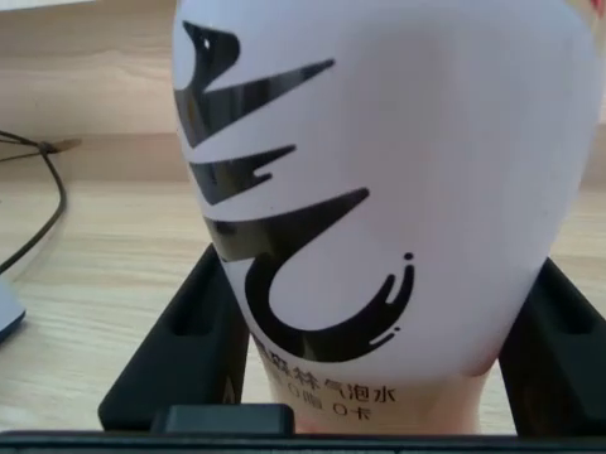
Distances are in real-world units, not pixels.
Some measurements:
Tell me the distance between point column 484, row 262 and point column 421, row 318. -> around 1.4 cm
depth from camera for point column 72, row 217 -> around 38.2 cm
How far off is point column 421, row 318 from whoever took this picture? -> around 6.8 cm
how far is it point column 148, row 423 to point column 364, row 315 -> around 3.8 cm
